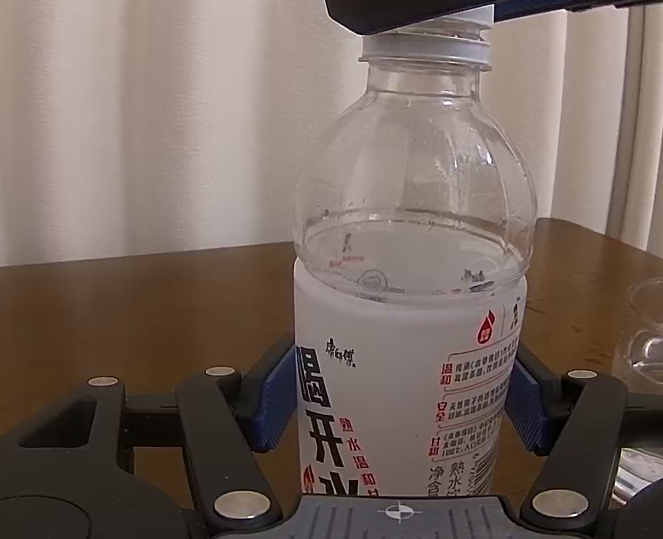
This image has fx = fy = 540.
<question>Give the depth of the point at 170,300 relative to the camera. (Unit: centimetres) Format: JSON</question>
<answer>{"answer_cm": 39.1}</answer>
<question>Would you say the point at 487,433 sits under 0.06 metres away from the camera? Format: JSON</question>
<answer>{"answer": false}</answer>
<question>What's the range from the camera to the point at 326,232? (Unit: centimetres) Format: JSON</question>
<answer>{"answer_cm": 11.4}</answer>
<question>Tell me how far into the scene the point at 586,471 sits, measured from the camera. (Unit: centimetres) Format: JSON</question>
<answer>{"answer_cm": 6.7}</answer>
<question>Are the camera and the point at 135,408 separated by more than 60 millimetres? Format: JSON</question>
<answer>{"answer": true}</answer>
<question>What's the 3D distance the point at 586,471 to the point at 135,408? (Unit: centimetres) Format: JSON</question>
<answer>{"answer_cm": 7.7}</answer>
